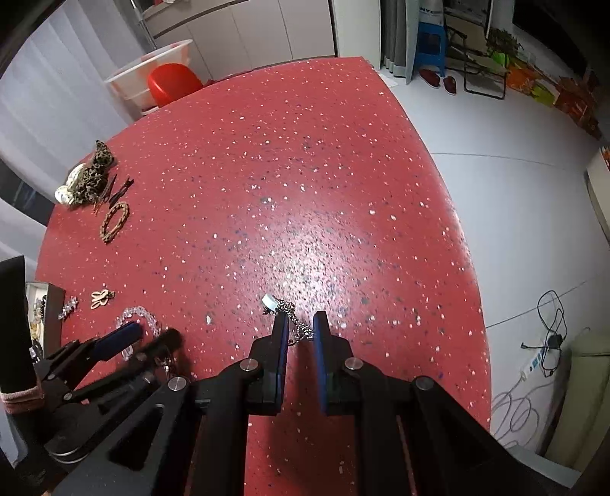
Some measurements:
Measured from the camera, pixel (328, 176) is 0.20 meters away.
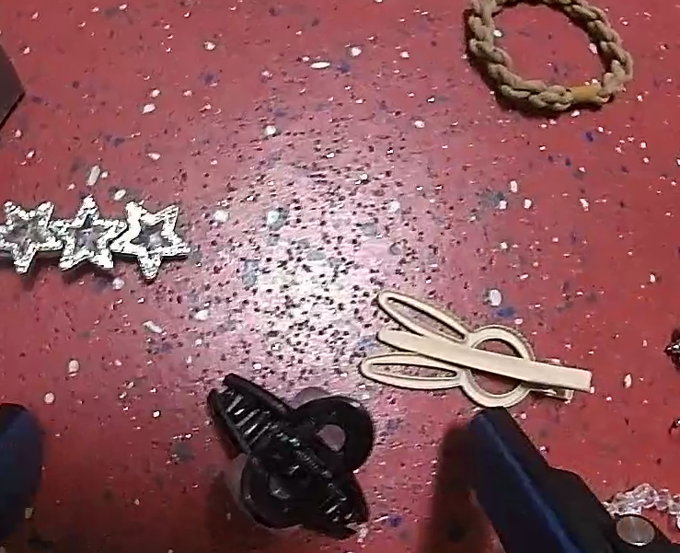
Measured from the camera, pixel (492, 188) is 0.14 meters away.
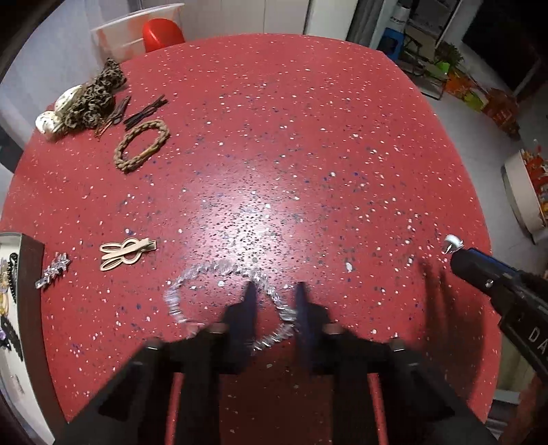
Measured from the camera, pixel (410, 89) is 0.23 meters away.
